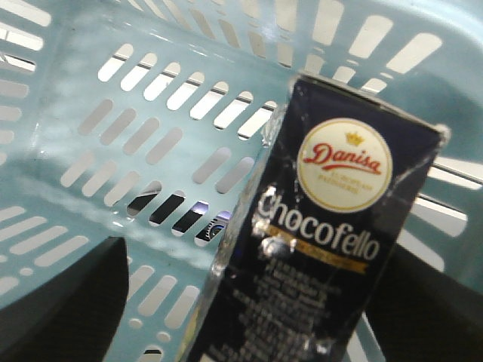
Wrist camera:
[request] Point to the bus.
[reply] Not in the image
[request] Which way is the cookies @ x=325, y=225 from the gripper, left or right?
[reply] right
